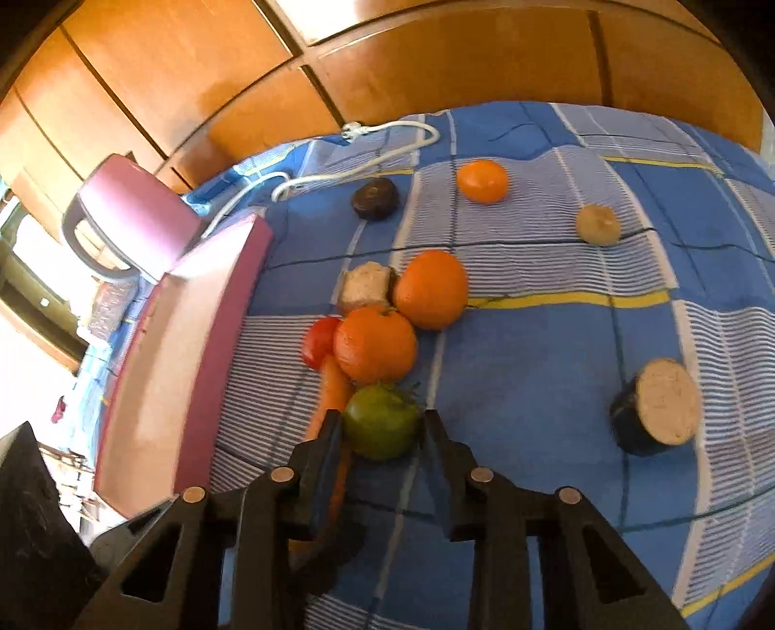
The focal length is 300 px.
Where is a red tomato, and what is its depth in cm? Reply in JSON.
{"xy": [318, 339], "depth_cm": 15.3}
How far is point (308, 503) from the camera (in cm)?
6.9
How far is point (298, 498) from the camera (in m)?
0.071
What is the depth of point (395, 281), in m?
0.160
